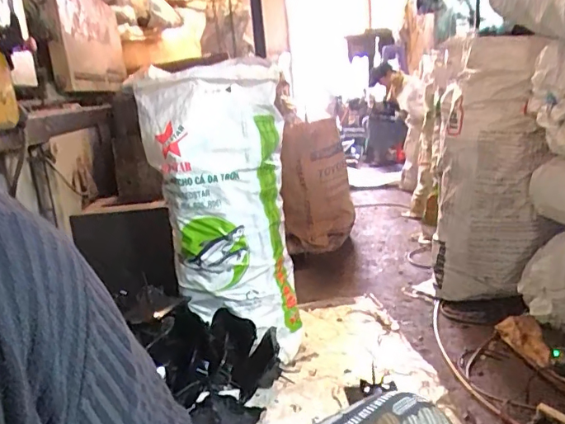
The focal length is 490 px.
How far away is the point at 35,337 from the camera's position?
0.618 feet

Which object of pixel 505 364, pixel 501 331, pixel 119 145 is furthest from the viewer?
pixel 119 145

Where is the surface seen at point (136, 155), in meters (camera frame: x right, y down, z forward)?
(-0.650, -0.252, 2.185)

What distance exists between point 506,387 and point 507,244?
550 millimetres

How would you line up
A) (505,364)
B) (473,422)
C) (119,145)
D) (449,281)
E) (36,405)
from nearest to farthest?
(36,405), (473,422), (505,364), (449,281), (119,145)

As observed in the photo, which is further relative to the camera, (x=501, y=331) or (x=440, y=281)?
(x=440, y=281)

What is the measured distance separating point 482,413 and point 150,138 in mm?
1150

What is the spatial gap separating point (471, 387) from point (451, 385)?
0.049 meters

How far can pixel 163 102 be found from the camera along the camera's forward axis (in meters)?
1.439

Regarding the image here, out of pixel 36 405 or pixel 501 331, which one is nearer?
pixel 36 405

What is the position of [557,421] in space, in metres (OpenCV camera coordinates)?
(0.602, 0.460, 1.076)

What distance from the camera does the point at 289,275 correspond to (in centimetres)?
159.5

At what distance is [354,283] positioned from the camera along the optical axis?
81.65 inches

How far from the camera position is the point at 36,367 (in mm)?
187

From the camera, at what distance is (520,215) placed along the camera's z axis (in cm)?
161.6

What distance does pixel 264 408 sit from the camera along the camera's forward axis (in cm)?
125.9

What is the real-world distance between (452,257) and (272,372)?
2.628ft

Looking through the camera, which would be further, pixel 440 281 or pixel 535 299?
pixel 440 281

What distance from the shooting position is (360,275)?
2185mm

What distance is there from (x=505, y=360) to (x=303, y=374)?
1.808 feet

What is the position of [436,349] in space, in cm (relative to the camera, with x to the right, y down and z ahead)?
(45.4, 40.5, 144.8)

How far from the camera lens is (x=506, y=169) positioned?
1.589m

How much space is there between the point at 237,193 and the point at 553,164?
1022mm
